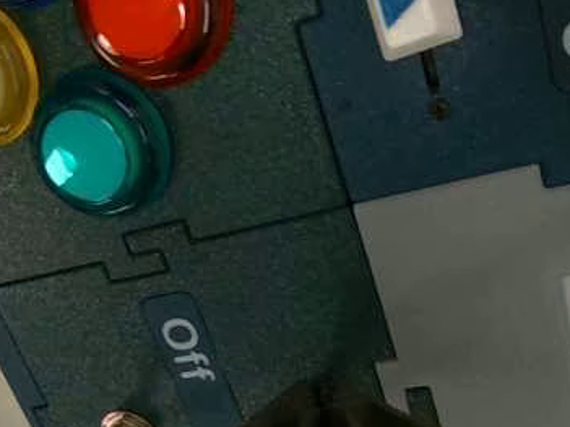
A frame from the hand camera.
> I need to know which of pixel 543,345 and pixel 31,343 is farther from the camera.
Pixel 31,343
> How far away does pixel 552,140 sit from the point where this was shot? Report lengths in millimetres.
130 mm
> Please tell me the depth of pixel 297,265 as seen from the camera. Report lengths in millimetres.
152 mm
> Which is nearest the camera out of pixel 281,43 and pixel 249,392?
Pixel 281,43
